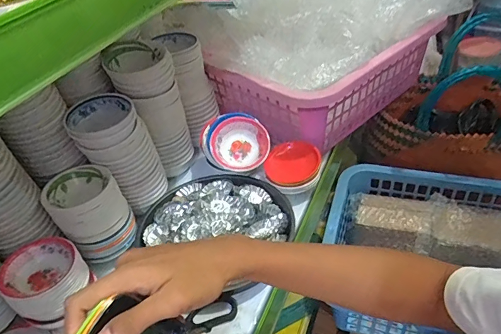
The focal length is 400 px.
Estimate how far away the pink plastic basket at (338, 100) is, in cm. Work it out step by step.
Opposite edges: (205, 66), (446, 23)
Actual span ≈ 45.3 cm
Span in pixels = √((446 − 205)² + (66 − 23)²) = 245 px
Distance = focal length × actual span / span in pixels = 400 × 45.3 / 245 = 74.0 cm
